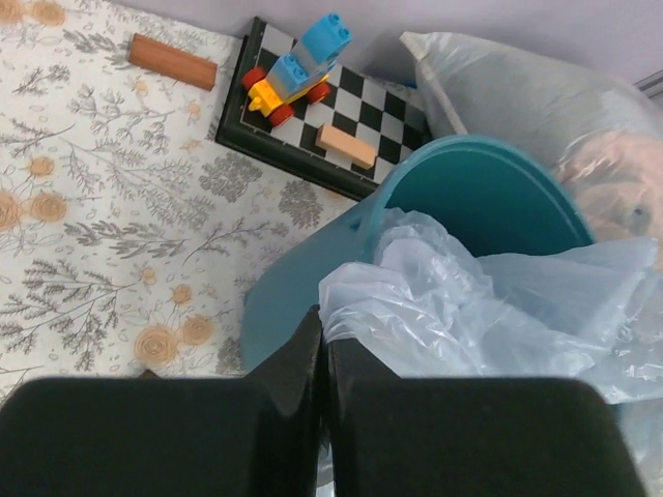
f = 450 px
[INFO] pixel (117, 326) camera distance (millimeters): 410
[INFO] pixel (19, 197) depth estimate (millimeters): 393
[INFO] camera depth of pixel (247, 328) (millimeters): 415
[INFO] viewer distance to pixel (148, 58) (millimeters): 472
